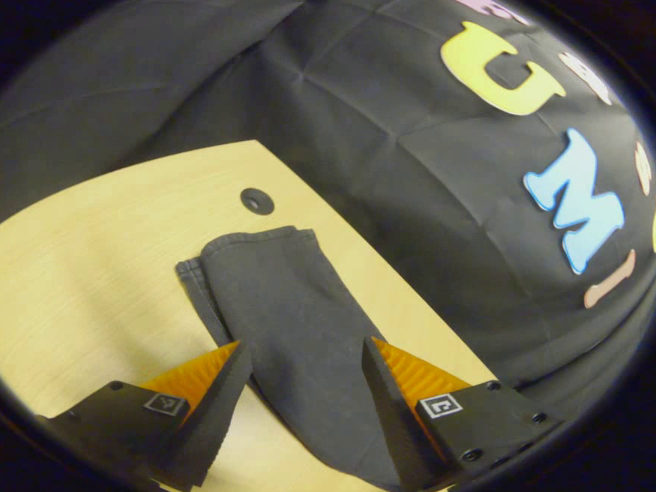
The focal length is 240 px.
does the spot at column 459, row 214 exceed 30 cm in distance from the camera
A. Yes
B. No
A.
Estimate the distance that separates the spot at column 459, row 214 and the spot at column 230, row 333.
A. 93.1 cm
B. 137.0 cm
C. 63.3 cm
C.
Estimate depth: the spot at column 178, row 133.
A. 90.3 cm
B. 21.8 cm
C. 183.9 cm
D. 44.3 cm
A.
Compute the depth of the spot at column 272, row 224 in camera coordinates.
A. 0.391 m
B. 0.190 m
A.
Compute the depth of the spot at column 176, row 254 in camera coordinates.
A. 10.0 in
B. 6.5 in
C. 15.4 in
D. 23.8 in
A.
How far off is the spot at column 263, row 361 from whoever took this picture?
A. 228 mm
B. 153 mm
A.
